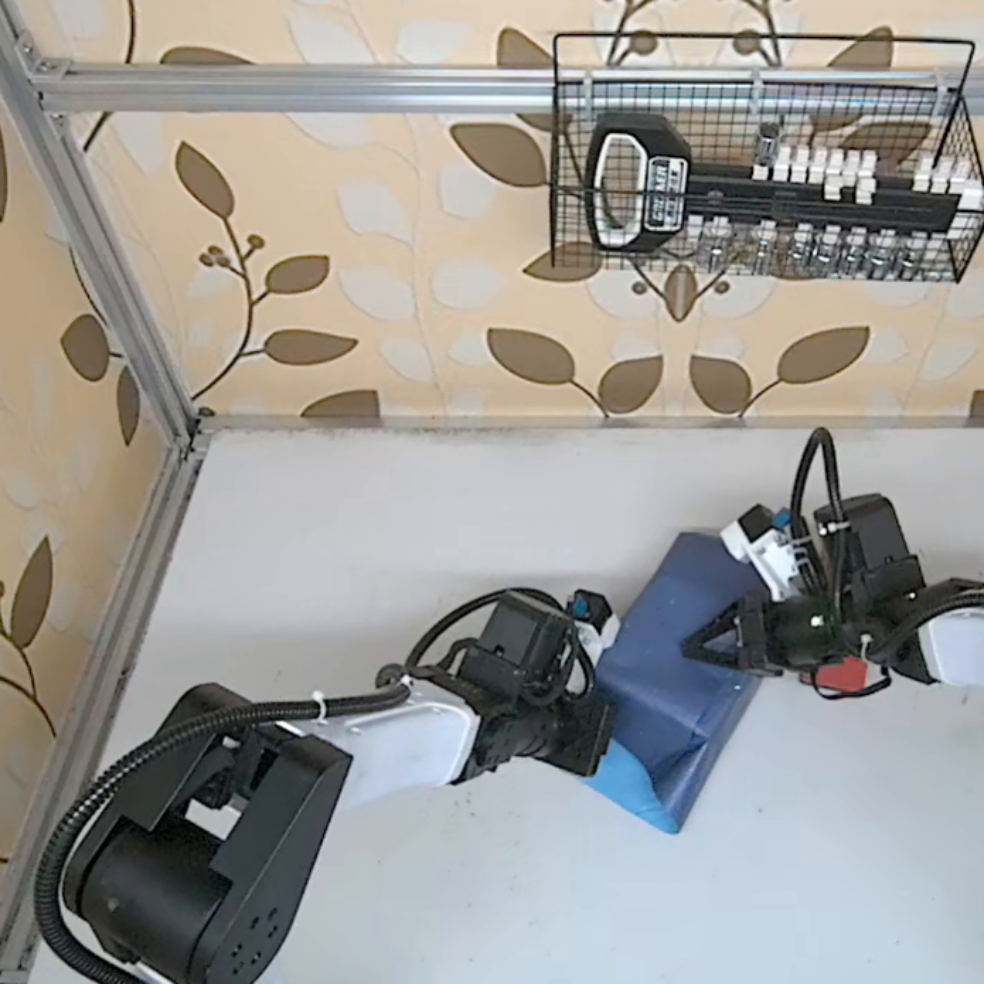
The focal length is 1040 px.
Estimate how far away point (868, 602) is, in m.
0.803
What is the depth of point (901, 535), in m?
0.815
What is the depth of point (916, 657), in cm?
74.4
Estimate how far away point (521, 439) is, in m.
1.212
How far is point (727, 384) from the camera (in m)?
1.224
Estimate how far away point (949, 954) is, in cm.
85.7
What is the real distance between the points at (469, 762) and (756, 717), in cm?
37.1
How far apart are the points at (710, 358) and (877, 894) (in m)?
0.603
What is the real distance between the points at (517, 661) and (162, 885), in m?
0.320
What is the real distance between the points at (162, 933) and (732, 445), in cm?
88.0
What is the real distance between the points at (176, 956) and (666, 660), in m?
0.538
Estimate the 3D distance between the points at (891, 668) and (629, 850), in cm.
30.4
